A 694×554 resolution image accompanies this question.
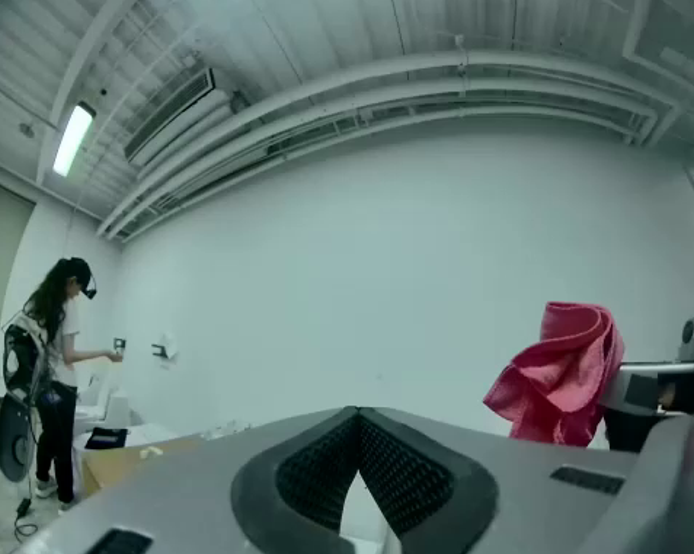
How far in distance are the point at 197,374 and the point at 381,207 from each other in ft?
5.501

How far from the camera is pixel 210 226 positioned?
6.037 ft

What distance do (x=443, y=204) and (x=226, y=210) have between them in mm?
1751

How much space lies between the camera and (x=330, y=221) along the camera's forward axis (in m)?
1.343

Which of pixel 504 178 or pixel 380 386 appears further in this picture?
pixel 504 178

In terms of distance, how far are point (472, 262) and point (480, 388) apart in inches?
23.05

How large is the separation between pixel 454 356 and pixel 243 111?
191.9cm

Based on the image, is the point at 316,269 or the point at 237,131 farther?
the point at 237,131

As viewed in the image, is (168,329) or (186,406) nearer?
(186,406)

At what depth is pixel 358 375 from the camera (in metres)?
0.959

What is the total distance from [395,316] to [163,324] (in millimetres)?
2007

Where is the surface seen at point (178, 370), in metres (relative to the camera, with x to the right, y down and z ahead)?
(-1.336, 0.700, 1.400)

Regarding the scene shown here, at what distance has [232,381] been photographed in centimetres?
118.7

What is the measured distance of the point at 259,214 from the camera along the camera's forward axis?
5.299ft

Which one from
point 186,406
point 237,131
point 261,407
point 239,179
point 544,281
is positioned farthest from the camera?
point 239,179

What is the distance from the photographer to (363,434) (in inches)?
3.54

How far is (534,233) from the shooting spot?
2.988 feet

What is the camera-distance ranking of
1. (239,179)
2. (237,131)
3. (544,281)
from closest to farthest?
1. (544,281)
2. (237,131)
3. (239,179)

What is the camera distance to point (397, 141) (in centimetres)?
142.7

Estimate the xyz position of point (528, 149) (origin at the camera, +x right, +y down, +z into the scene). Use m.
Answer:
(1.161, -0.867, 1.086)

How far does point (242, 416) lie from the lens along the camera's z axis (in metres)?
1.080

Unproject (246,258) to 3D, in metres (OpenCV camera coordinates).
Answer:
(-0.711, -0.142, 1.499)

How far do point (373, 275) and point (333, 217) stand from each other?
0.480 m
